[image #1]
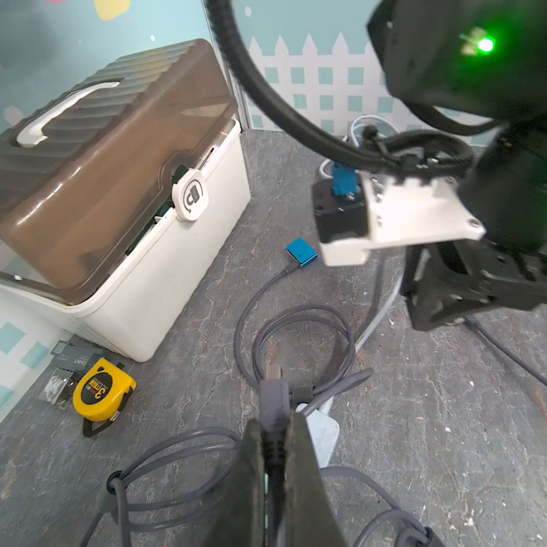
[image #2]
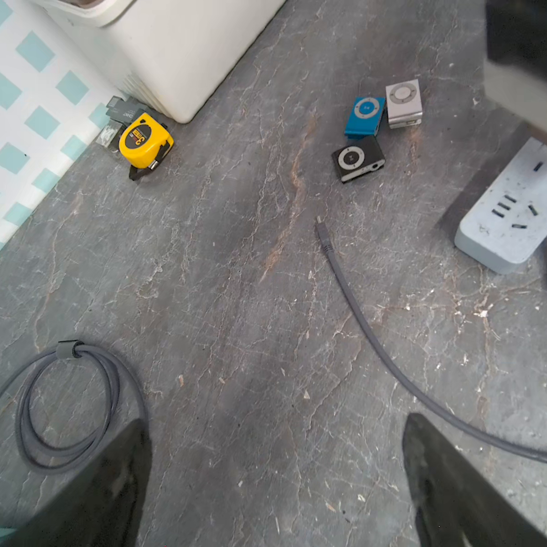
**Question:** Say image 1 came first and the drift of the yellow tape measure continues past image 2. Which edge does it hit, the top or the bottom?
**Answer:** the top

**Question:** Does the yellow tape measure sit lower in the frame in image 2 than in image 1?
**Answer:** no

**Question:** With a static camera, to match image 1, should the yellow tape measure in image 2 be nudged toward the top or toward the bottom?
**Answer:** toward the bottom

